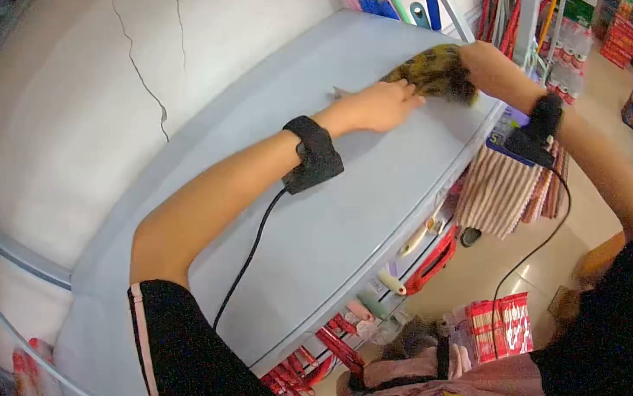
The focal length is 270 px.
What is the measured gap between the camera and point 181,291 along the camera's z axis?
0.196 m

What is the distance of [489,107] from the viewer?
31.3cm

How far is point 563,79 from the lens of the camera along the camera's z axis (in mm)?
1130

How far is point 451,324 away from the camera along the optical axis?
0.871m

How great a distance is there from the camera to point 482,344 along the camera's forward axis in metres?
0.694

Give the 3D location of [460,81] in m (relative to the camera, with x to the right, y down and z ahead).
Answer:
(0.208, -0.167, 0.320)

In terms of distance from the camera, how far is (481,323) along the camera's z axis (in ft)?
2.455

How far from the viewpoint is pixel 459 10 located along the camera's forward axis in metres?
0.943

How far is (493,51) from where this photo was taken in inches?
9.05

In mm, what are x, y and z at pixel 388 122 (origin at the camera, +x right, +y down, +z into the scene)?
(78, -82, 274)

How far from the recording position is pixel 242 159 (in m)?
0.229
